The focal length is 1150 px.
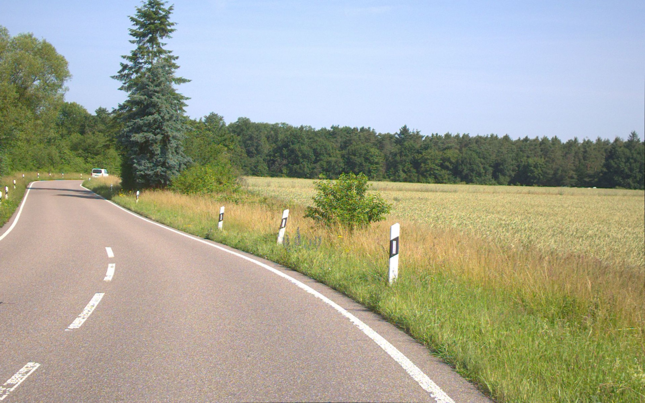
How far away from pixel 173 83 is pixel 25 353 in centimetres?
6946

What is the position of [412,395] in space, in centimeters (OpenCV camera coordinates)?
(67, 143, 836)

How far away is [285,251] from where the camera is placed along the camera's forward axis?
23.4 m

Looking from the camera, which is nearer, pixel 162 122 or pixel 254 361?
pixel 254 361

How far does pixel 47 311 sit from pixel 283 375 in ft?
18.0

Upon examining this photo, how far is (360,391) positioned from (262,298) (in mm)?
6769

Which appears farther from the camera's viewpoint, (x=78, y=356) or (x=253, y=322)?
(x=253, y=322)

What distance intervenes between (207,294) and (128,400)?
753 centimetres

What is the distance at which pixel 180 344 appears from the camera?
1089 centimetres

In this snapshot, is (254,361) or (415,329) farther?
(415,329)

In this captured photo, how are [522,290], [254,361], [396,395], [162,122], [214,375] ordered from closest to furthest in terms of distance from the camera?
[396,395]
[214,375]
[254,361]
[522,290]
[162,122]

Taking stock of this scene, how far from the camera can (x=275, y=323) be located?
1257 cm

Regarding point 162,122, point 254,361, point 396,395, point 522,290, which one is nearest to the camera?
point 396,395

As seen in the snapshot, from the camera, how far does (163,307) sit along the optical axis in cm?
1403

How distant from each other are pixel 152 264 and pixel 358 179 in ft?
29.4

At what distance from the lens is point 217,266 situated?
67.9ft

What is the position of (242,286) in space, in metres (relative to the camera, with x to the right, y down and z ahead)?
(-1.15, 1.30, 16.89)

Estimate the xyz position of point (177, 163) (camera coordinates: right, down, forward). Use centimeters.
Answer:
(-965, -230, 7781)

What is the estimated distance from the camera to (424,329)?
11321 millimetres

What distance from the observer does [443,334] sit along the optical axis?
10643 mm

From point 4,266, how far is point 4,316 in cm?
792

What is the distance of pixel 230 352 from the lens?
10.5 metres

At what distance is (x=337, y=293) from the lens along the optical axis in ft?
51.8
